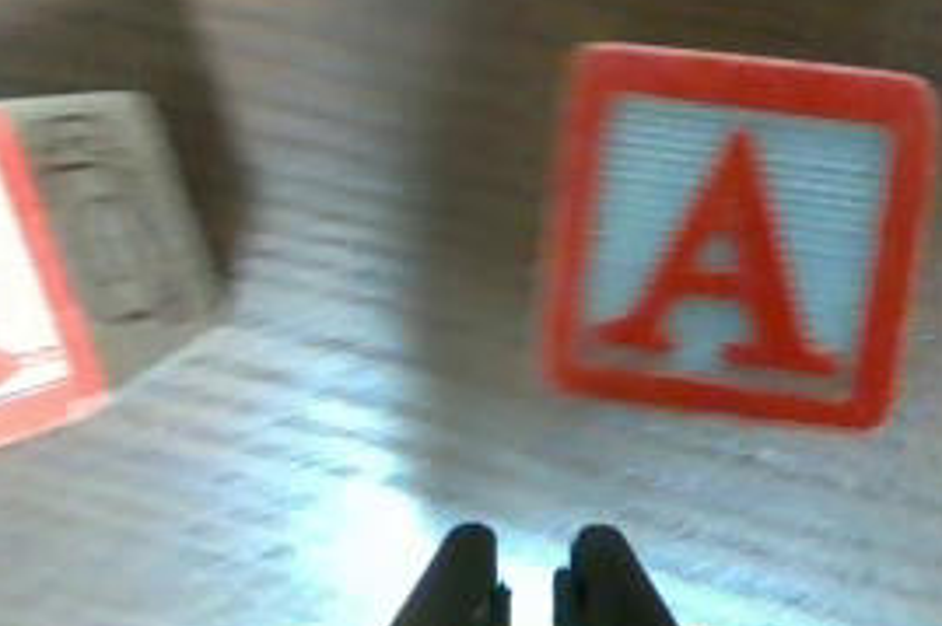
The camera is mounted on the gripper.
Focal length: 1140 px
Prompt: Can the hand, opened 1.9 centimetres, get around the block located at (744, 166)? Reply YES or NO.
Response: NO

